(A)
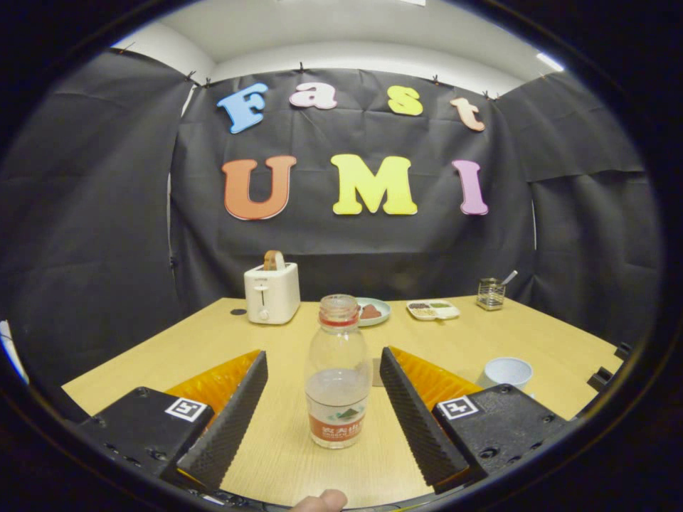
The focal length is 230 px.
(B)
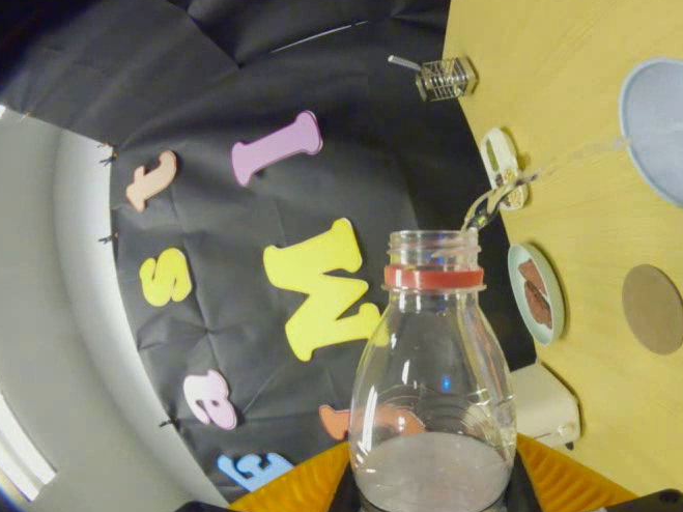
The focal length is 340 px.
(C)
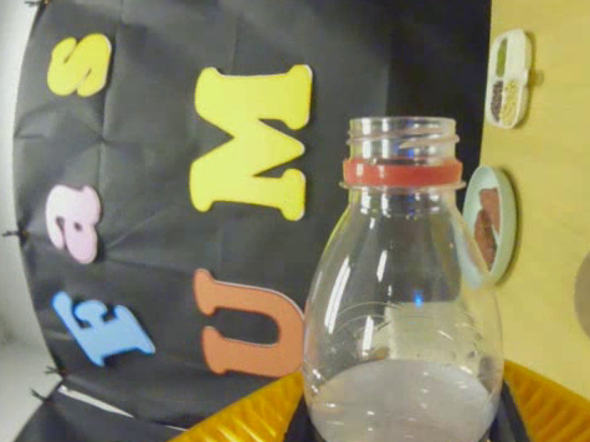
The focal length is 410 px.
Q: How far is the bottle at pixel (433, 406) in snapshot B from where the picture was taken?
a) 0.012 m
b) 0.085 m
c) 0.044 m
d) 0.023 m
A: b)
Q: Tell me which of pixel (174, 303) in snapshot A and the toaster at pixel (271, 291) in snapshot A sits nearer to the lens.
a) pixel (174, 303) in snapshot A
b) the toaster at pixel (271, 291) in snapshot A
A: b)
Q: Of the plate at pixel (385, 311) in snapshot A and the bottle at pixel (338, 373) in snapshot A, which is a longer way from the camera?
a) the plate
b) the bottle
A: a)
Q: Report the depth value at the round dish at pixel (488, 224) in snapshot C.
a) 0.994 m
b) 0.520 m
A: b)
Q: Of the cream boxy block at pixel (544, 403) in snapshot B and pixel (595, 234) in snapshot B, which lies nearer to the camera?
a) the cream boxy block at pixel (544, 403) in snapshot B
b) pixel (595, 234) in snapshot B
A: b)
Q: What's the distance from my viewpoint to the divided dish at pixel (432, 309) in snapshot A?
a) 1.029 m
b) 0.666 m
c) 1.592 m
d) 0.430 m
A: b)
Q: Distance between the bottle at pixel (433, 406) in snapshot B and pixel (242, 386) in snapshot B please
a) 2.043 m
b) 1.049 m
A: b)
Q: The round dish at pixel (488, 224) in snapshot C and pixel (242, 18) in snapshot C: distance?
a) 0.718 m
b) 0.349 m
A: a)
